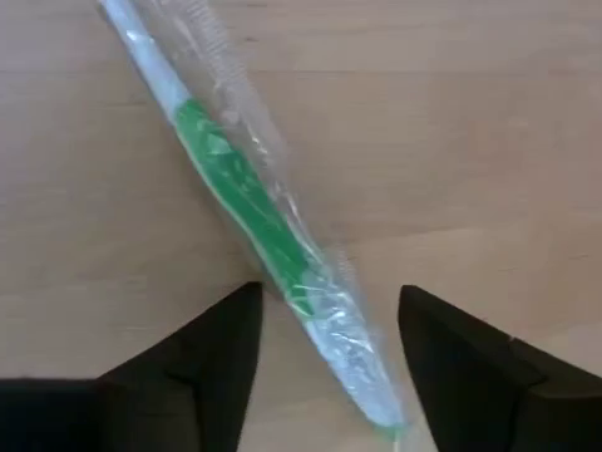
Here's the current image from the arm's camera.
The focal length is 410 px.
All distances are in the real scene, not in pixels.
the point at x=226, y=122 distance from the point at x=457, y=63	68 millimeters.
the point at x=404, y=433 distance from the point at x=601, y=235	102 millimeters.
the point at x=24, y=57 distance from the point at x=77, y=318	56 millimeters.
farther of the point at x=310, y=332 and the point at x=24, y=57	The point at x=310, y=332.
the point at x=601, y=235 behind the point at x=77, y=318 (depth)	60 millimeters.
